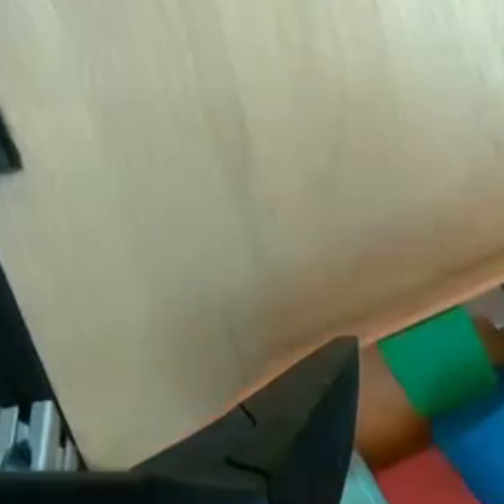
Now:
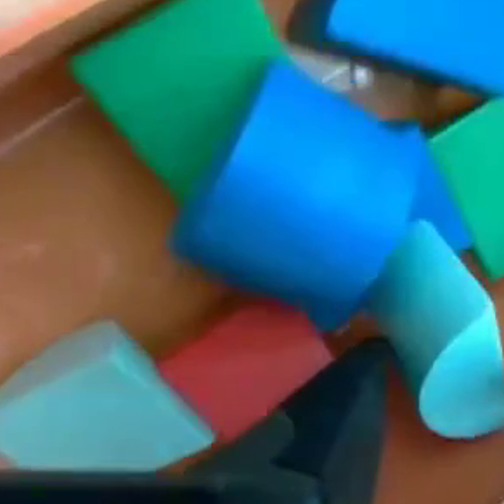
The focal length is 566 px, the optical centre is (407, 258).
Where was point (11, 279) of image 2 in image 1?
hidden
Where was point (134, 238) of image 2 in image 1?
[385, 394]
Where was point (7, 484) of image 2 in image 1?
on the gripper
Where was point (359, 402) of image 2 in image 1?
on the gripper
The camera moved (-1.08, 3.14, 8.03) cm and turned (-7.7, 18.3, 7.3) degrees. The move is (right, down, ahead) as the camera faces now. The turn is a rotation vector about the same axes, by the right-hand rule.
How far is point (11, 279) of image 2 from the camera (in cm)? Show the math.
Same point in image 1: hidden, so can't triangulate
Depth by eye ≈ 11.2 cm
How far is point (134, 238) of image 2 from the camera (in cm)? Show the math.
Same point in image 1: (385, 394)
Lens distortion: small
Corrected for the turn = (385, 394) rotated by (7.7, -18.3, -7.3) degrees = (212, 335)
Parallax in y = 335 - 238 = 97 px
Pixels from centre = 335 - 258 = 77 px
Depth = (focal length · move down - pixels from centre · move ahead) / parallax = (566 · 3.14 - 77 · 8.03) / 97 = (1777.24 - 618.31) / 97 = 1158.93 / 97 = 11.9 cm
